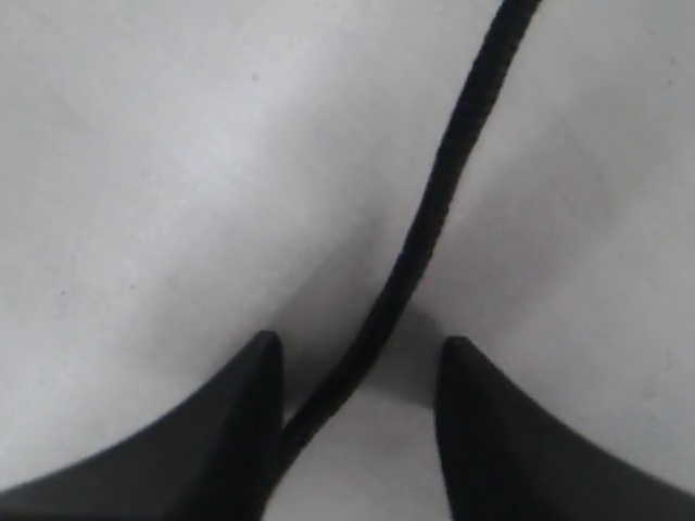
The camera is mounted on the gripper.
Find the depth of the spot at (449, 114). Looking through the camera, the spot at (449, 114) is about 116 mm away.
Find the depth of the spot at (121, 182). Looking through the camera, the spot at (121, 182) is about 122 mm away.
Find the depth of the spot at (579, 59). Looking through the camera, the spot at (579, 59) is about 113 mm away.
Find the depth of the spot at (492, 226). Looking through the camera, the spot at (492, 226) is about 120 mm away.
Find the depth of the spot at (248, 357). Looking through the camera, the spot at (248, 357) is about 102 mm away.
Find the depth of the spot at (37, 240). Looking through the camera, the spot at (37, 240) is about 125 mm away.
